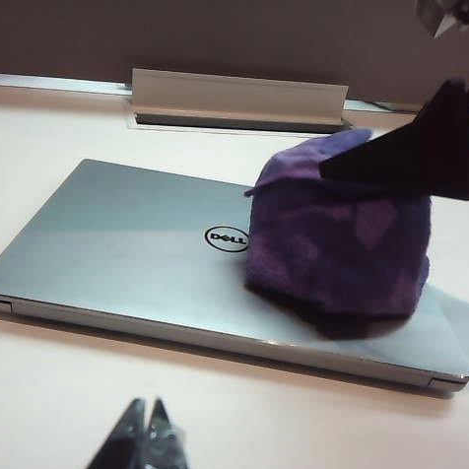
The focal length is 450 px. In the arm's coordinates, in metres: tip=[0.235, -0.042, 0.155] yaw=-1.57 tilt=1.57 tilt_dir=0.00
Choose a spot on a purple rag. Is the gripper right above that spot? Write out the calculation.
Purple rag: pixel (337, 245)
Where the gripper would land: below the picture
Gap right in the picture ≈ 0.110 m
Gap up in the picture ≈ 0.193 m
Picture right, in the arm's axes = (cos(yaw), sin(yaw)) = (cos(-1.57), sin(-1.57)) = (0.001, -1.000)
Picture up, in the arm's axes = (-sin(yaw), cos(yaw)) = (1.000, 0.001)
Move = gap right * picture right + gap up * picture up = 0.110 * (0.001, -1.000) + 0.193 * (1.000, 0.001) = (0.193, -0.110) m
New position = tip + move = (0.235, -0.042) + (0.193, -0.110) = (0.428, -0.152) m
Distance to move = sqrt(0.193^2 + (-0.110)^2) = 0.222 m
Lined up (within 0.02 m)? 0.222 >= 0.02, so no
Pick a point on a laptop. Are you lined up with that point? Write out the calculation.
Laptop: pixel (134, 250)
Where the gripper would land: below the picture
Gap right in the picture ≈ -0.028 m
Gap up in the picture ≈ 0.231 m
Picture right, in the arm's axes = (cos(yaw), sin(yaw)) = (cos(-1.57), sin(-1.57)) = (0.001, -1.000)
Picture up, in the arm's axes = (-sin(yaw), cos(yaw)) = (1.000, 0.001)
Move = gap right * picture right + gap up * picture up = -0.028 * (0.001, -1.000) + 0.231 * (1.000, 0.001) = (0.231, 0.028) m
New position = tip + move = (0.235, -0.042) + (0.231, 0.028) = (0.466, -0.014) m
Distance to move = sqrt(0.231^2 + 0.028^2) = 0.233 m
Lined up (within 0.02 m)? 0.233 >= 0.02, so no
